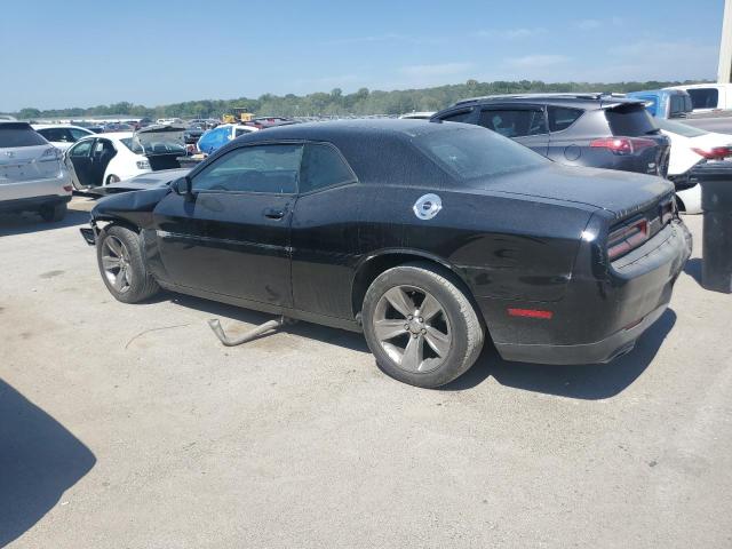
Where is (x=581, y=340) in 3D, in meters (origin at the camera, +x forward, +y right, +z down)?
(3.29, 1.12, 0.34)

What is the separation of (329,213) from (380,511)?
1955 millimetres

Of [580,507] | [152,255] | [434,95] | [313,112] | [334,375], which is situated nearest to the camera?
[580,507]

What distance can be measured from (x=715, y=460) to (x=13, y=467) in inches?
137

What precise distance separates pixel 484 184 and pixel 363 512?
6.48 feet

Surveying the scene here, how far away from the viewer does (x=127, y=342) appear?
4961mm

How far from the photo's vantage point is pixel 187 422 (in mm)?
3668

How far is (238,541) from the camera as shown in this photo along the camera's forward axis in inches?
104

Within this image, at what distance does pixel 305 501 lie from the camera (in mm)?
2879

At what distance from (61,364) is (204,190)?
166cm

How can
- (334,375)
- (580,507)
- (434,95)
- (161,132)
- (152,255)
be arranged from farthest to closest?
1. (434,95)
2. (161,132)
3. (152,255)
4. (334,375)
5. (580,507)

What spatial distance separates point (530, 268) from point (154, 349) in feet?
9.60

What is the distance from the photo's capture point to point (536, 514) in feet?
8.86

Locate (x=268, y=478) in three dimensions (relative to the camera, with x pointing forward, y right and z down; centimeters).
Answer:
(307, -47, 99)

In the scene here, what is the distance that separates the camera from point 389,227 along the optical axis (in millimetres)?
3795

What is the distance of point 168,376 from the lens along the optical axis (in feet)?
14.1

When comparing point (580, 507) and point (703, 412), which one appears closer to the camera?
point (580, 507)

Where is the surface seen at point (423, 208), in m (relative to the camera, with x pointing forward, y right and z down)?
(3.69, 0.34, -0.38)

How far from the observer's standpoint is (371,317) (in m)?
3.99

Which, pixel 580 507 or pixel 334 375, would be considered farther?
pixel 334 375

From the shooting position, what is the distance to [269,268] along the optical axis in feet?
14.6

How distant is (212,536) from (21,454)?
55.1 inches
